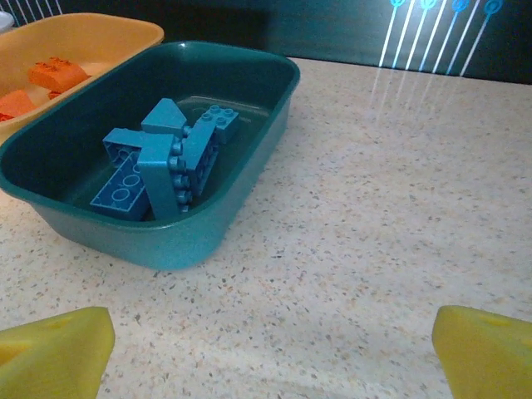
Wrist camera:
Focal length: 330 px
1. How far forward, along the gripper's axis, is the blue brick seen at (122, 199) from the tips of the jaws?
Roughly 0.149 m
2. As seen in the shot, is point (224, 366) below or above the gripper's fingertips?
Below
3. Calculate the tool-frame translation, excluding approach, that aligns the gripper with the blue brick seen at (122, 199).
Left 0.110 m and down 0.032 m
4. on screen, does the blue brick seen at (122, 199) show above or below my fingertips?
Above
